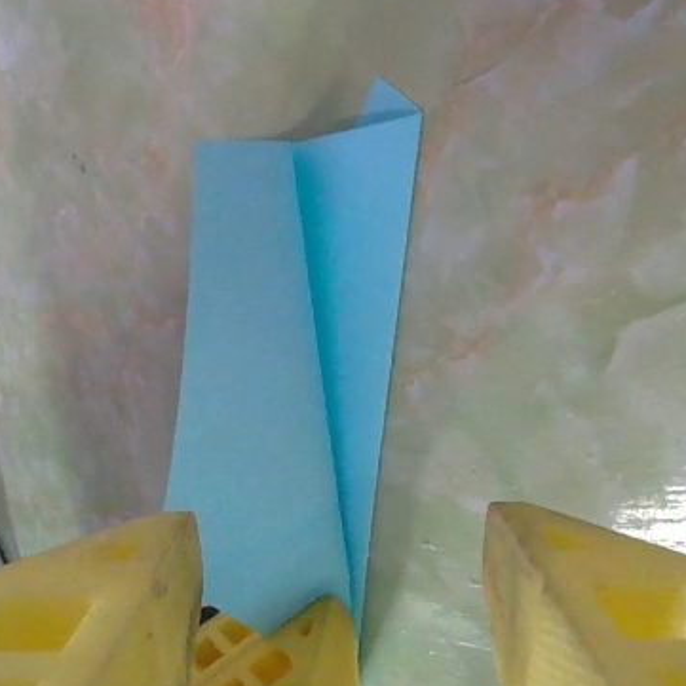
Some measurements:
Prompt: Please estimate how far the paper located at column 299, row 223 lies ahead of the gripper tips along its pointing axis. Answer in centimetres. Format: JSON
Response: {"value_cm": 12.1}

